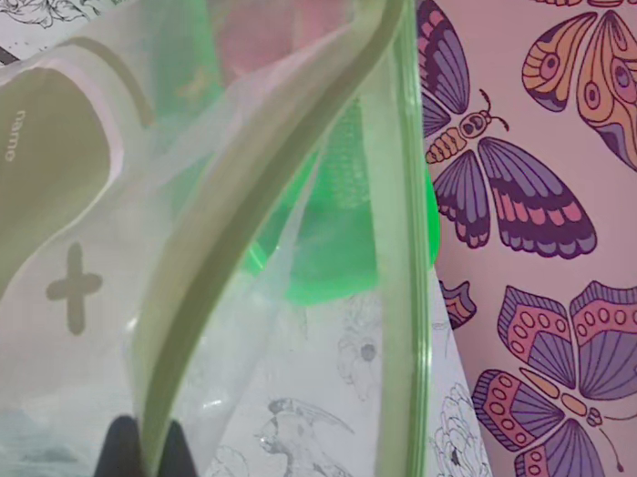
the point at [460, 274] camera range - 0.819 metres.
the point at [502, 329] camera range - 0.801 metres.
the point at [594, 36] camera range - 0.702 metres.
the point at [561, 454] camera range - 0.784 metres.
